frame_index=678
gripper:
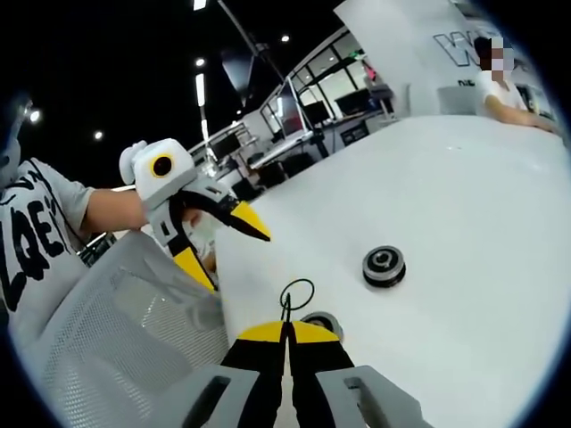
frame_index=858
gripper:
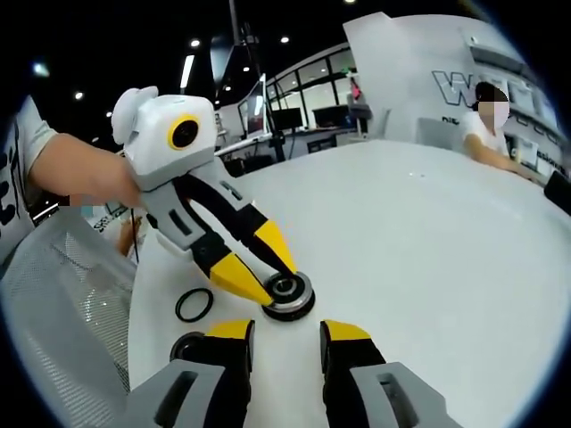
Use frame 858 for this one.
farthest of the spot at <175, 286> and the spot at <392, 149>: spot at <392, 149>
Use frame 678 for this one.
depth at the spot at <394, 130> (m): 0.61
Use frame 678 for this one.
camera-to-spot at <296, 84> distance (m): 3.07
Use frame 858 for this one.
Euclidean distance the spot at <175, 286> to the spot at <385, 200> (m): 0.33
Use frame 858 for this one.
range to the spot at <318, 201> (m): 0.31
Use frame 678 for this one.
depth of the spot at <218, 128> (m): 3.96
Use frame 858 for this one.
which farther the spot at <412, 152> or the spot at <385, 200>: spot at <412, 152>
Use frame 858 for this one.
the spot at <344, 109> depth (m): 2.20
